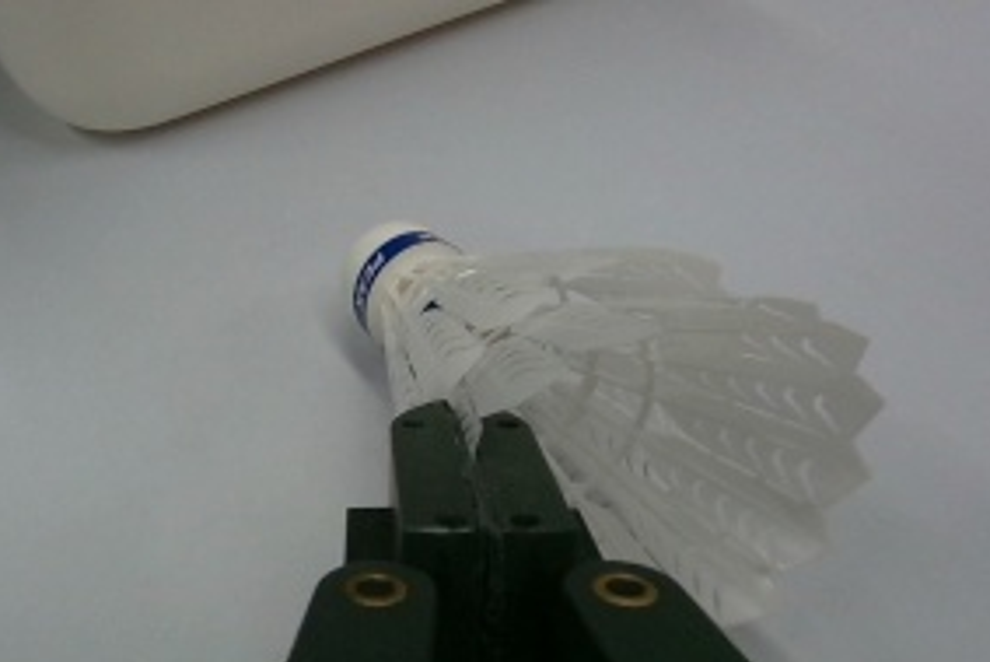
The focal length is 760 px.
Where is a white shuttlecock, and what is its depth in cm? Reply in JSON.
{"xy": [694, 401], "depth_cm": 12.1}
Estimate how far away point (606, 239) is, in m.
0.197
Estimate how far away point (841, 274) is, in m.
0.186
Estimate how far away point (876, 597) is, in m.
0.136
